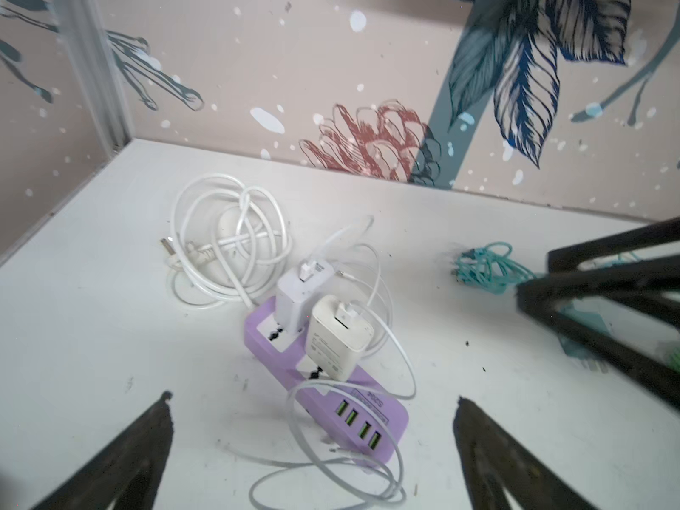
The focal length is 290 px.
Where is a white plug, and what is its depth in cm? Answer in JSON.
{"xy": [336, 342], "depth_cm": 20.9}
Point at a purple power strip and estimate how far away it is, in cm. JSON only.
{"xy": [282, 353], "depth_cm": 25.3}
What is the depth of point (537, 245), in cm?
45.1
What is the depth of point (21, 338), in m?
0.261
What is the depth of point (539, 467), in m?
0.066
